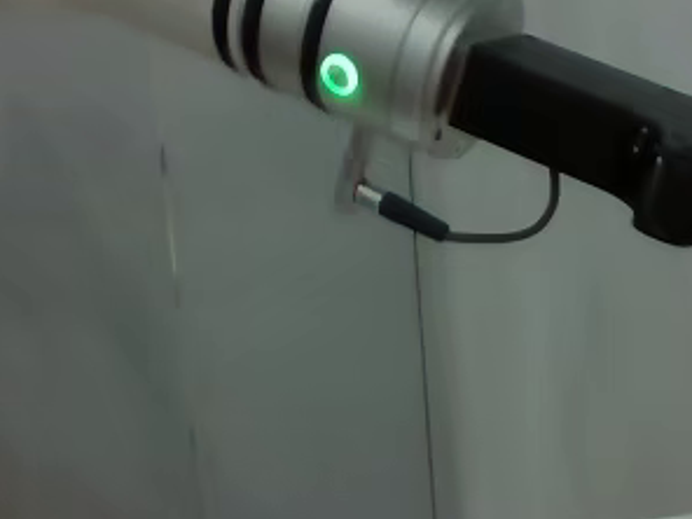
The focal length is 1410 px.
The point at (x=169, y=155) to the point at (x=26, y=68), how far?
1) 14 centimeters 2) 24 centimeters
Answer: 2
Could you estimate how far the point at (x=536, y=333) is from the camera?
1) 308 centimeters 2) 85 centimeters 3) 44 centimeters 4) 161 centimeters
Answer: 4
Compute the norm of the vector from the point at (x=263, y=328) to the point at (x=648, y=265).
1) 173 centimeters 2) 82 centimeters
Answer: 2
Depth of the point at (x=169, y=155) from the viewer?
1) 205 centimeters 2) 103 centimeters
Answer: 1
